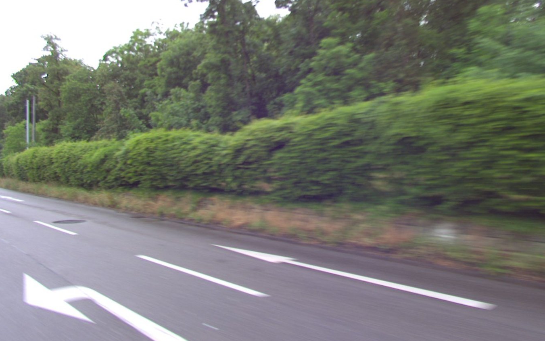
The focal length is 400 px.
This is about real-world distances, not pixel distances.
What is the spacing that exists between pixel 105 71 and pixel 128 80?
1.81 meters

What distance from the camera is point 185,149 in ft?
37.9

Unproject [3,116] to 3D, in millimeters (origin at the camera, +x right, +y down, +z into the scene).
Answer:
(-51039, -9875, 76430)

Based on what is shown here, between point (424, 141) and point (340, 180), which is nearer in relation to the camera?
point (424, 141)

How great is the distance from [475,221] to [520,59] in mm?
7078

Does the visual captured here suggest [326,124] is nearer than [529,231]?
No

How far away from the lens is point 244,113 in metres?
21.3

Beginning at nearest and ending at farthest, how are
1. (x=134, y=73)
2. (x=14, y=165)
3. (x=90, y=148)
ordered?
1. (x=90, y=148)
2. (x=14, y=165)
3. (x=134, y=73)

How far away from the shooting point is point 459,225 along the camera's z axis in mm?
6445

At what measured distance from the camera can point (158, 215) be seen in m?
12.4

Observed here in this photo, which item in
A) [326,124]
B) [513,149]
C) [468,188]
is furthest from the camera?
[326,124]

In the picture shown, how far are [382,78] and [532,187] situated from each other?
10.9 metres

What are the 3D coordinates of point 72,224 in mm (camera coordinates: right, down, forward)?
(-4895, 1282, 9956)

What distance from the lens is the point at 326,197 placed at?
8657 millimetres

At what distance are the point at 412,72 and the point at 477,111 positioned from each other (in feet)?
35.9

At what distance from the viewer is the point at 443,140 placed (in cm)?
649

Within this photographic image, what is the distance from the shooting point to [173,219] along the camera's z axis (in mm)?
11370

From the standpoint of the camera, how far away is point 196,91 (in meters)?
24.4

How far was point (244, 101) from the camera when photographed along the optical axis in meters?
26.6

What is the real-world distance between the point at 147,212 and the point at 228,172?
3.62 m

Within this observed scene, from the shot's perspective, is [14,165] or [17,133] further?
[17,133]

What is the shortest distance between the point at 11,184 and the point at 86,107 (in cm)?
1016

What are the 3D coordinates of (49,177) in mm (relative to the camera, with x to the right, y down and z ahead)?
(-12351, 365, 22429)
